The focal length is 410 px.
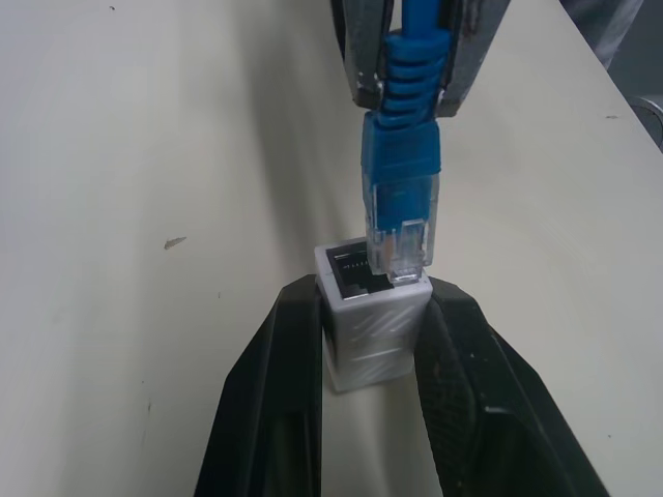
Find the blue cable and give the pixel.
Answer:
[405, 155]

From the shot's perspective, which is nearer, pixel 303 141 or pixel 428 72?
pixel 428 72

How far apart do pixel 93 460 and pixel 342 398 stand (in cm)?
5.9

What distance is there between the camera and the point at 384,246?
0.075 m

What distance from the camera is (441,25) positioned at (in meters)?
0.056

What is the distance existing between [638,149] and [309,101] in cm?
12.1

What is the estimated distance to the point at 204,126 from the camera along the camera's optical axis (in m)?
0.143

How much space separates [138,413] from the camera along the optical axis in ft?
0.320

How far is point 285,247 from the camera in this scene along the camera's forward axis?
0.121 meters

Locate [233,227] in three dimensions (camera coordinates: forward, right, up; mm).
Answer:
(124, -30, 7)

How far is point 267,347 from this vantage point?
0.228ft

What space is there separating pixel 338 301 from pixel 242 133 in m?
0.088

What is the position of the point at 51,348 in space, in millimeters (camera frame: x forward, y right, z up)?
(104, -72, -25)

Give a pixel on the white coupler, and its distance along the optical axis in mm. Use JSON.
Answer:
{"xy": [370, 310], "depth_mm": 80}

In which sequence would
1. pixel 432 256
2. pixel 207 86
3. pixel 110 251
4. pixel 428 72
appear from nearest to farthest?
pixel 428 72, pixel 432 256, pixel 110 251, pixel 207 86

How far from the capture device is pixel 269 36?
16.7cm

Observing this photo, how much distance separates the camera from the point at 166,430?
96mm

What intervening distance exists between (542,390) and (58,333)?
0.113 m

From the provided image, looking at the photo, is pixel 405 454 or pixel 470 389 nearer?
pixel 470 389
